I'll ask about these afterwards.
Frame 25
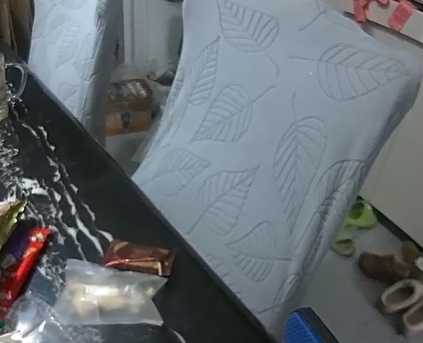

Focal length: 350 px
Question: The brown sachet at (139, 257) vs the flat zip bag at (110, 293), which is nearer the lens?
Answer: the flat zip bag

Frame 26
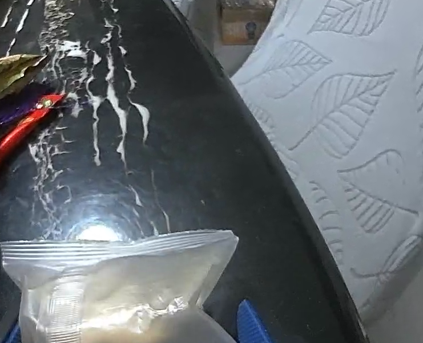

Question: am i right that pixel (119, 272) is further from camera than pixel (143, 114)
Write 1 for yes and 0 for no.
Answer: 0

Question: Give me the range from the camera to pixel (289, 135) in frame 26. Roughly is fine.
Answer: 474 mm

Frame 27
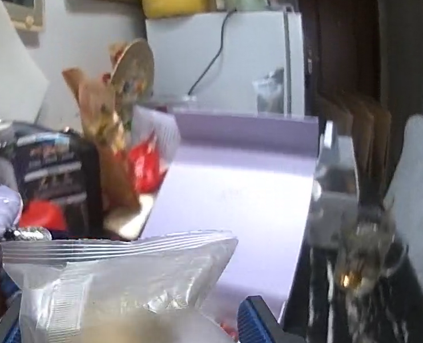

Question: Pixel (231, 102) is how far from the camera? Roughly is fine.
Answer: 1131 mm

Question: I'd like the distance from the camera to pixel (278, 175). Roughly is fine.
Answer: 493 mm

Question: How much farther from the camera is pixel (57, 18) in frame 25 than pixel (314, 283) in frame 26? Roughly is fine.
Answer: 665 mm

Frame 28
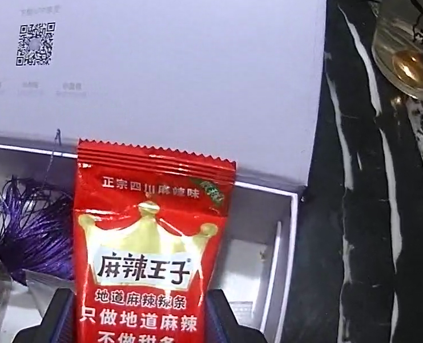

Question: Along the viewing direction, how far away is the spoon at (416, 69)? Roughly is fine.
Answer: 202 mm

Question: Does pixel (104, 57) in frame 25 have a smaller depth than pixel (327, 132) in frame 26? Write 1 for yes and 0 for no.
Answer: 0

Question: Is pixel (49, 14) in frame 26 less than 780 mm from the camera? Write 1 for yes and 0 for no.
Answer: 1

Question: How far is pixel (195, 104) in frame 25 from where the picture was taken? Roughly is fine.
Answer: 633 mm

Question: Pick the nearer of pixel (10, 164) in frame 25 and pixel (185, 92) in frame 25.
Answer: pixel (10, 164) in frame 25

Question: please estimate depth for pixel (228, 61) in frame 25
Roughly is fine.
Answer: 587 mm

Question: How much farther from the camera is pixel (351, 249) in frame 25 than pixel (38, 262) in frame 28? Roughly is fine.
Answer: 1241 mm

